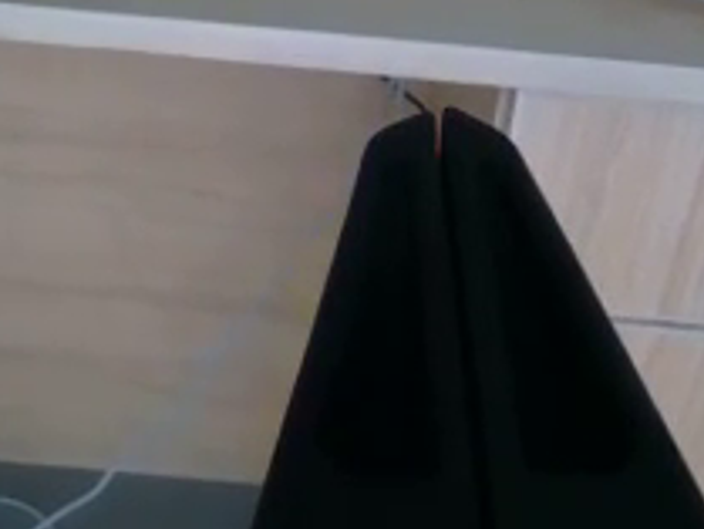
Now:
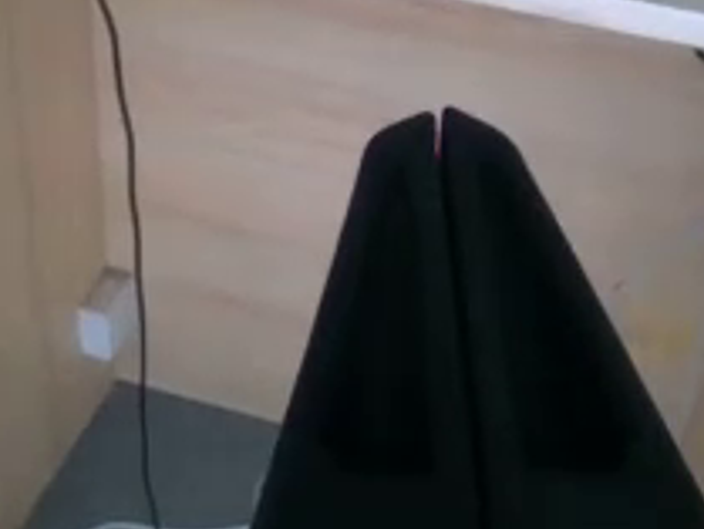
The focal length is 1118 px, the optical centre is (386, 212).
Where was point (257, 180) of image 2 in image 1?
out of view
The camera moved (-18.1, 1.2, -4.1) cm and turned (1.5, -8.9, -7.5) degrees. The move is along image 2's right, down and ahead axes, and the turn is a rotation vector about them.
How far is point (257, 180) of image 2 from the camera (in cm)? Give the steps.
Same point in image 1: out of view, so can't triangulate
Depth by eye ≈ 127.9 cm
